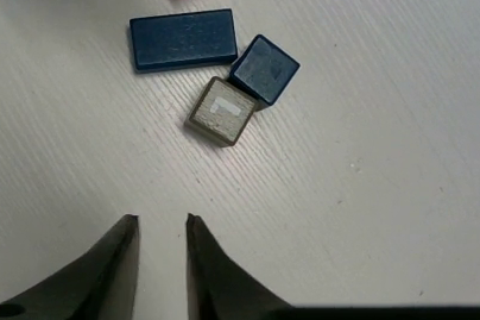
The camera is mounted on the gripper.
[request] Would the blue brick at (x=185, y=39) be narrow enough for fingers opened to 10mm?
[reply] No.
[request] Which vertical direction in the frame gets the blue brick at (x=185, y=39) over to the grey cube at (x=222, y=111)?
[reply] Down.
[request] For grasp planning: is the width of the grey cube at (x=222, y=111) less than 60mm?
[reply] Yes.
